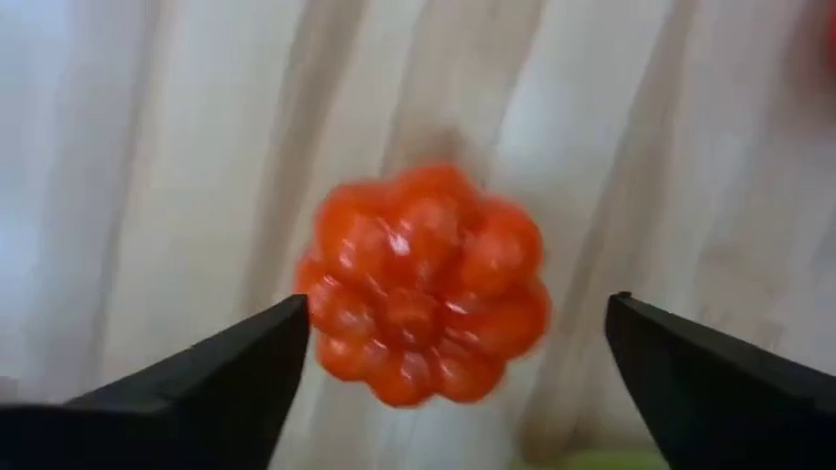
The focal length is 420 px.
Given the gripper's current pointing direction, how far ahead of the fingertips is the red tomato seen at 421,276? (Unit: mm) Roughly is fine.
About 8 millimeters

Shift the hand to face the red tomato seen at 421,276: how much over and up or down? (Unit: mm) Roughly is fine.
Left by 10 millimeters; up by 7 millimeters

